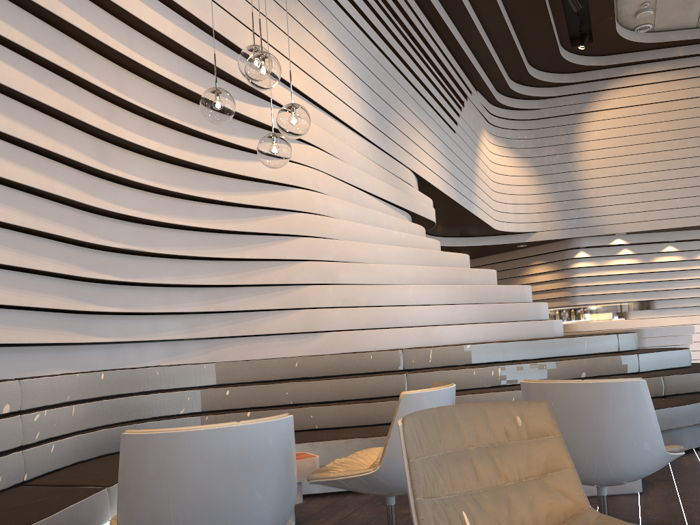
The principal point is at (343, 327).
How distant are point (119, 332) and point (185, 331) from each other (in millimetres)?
478

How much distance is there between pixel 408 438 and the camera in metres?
1.65

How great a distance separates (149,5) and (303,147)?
159cm

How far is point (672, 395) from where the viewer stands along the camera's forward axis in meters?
5.01

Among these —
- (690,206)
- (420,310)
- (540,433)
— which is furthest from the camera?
(690,206)

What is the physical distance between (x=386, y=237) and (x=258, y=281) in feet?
4.93

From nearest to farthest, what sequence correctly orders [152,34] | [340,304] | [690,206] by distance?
[152,34]
[340,304]
[690,206]

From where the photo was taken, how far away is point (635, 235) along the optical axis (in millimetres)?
11503

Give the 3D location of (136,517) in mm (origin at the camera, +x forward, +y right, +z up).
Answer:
(1854, -636, -583)

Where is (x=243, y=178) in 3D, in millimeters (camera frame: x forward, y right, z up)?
(4174, -688, 1036)

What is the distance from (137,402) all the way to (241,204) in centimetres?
151

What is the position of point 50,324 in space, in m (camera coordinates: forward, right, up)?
(3.26, -1.59, 0.02)

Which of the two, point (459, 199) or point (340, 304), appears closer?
point (340, 304)

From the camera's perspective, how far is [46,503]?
103 inches

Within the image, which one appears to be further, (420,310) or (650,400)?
(420,310)

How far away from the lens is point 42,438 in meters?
3.23

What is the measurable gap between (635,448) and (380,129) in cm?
433

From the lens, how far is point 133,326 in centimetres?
393

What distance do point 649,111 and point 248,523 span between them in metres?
12.0

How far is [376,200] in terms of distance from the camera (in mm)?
5679

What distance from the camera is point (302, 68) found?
4549 mm

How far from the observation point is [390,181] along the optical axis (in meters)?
6.15

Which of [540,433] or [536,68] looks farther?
[536,68]
